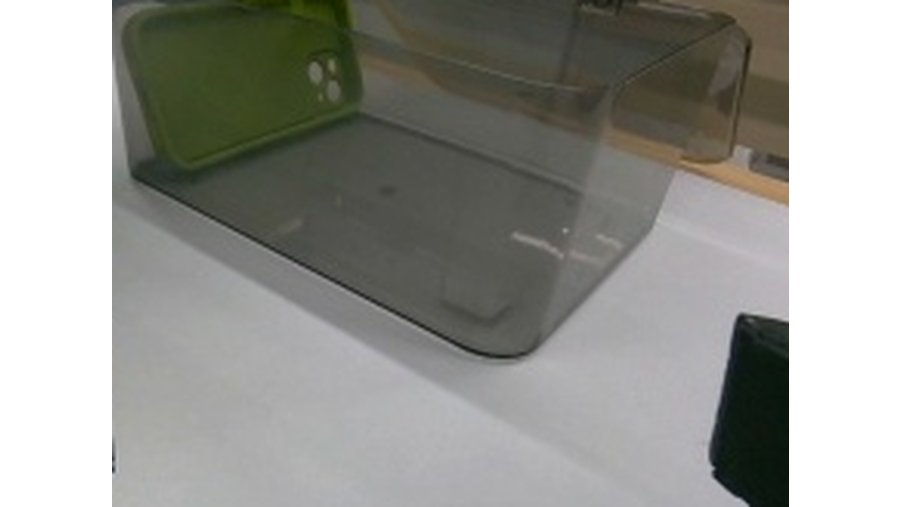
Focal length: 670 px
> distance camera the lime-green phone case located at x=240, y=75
24.8 centimetres.
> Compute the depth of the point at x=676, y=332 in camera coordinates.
27.5 centimetres.
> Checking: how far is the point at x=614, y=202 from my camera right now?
25.3 centimetres.
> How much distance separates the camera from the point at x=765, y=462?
9.3 centimetres.
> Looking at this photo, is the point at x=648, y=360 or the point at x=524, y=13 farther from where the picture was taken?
The point at x=524, y=13.
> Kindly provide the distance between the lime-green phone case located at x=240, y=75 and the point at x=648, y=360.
18.4 centimetres.
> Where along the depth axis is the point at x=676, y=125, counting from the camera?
28.7 centimetres.
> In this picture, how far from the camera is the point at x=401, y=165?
22.6 centimetres.
